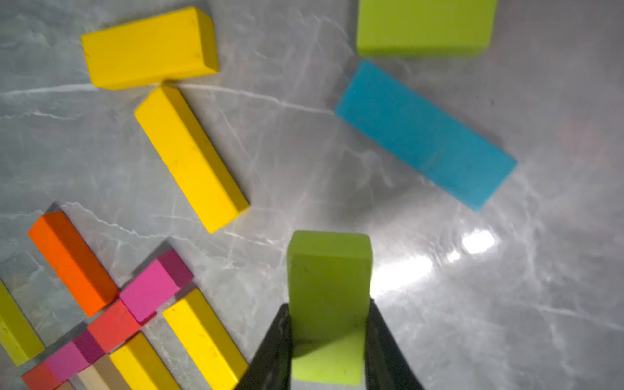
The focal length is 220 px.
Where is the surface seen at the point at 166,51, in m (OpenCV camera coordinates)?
(-0.094, -0.080, 0.134)

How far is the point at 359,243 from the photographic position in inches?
3.20

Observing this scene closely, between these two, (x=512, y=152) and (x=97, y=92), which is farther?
(x=97, y=92)

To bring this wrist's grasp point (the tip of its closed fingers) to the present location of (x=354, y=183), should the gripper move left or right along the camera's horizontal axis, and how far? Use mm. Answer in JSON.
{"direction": "right", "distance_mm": 21}

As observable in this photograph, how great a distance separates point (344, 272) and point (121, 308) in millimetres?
221

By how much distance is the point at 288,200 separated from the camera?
14.8cm

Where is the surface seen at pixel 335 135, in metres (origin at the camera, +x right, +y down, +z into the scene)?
(0.010, -0.032, 0.134)

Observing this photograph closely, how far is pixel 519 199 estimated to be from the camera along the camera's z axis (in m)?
0.12

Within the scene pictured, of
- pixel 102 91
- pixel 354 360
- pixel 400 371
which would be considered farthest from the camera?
pixel 102 91

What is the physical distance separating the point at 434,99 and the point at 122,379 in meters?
0.36

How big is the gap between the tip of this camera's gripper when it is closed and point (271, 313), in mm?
92

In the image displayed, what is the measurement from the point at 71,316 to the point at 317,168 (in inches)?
12.13

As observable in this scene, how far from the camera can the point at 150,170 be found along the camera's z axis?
0.17m

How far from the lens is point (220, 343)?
17.5cm

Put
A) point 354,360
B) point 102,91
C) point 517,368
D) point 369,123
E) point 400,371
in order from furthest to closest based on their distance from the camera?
point 102,91, point 517,368, point 369,123, point 354,360, point 400,371

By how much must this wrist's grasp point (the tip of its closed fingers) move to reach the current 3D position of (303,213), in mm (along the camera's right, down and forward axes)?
(-11, -36, 53)

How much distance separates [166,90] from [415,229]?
0.584 feet

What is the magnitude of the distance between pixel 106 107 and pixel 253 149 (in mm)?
128

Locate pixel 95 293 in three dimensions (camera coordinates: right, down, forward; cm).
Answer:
(-19.6, 8.4, 19.2)

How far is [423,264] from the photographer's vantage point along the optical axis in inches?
5.41

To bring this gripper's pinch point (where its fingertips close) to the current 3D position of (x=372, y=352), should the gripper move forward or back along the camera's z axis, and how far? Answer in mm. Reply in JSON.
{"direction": "back", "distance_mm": 21}

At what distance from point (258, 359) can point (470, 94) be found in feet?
0.47

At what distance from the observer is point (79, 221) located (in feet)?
0.66

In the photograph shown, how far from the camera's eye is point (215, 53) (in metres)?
0.14

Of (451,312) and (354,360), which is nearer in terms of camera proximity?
(354,360)

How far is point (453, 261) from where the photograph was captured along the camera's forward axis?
0.13 m

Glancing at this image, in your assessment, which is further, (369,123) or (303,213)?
(303,213)
